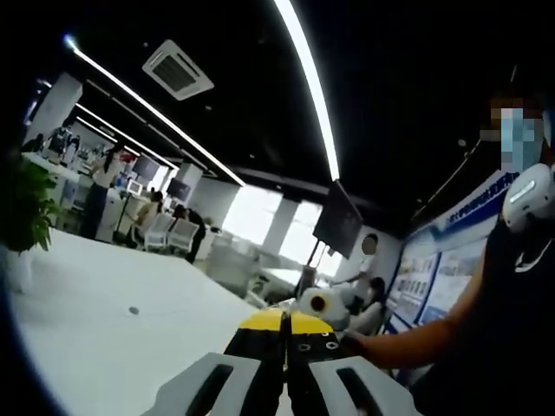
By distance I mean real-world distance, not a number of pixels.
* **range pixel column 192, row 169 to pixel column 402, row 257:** 274.1in.
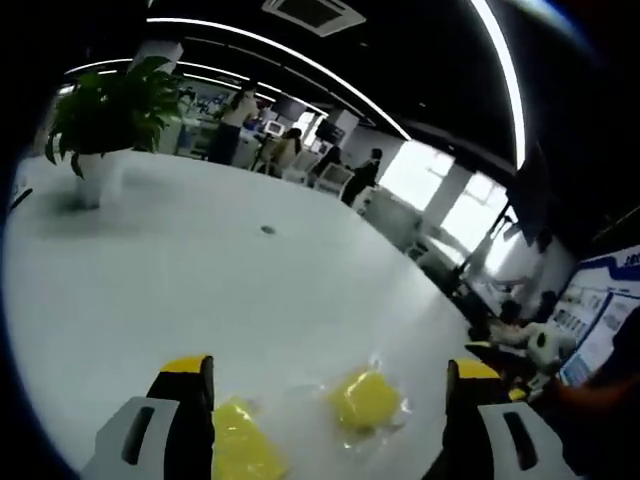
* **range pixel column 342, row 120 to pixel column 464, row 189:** 156.4in.
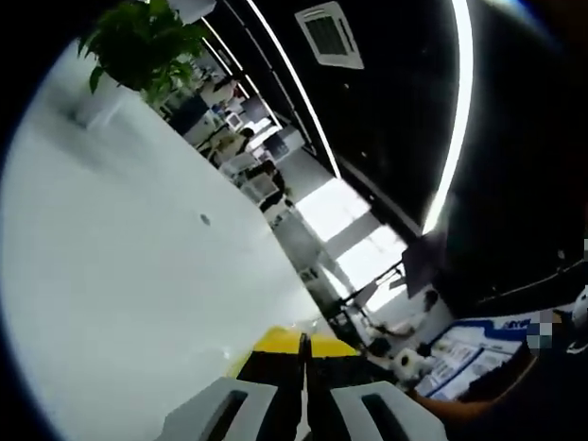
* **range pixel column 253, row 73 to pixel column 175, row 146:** 257.1in.
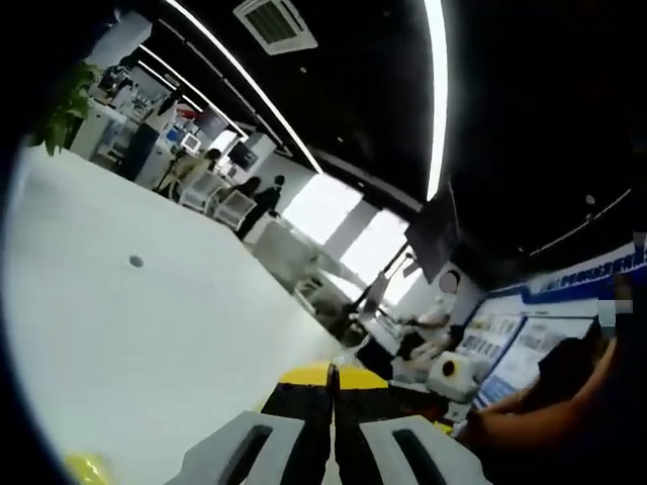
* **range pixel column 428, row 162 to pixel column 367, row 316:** 110.1in.
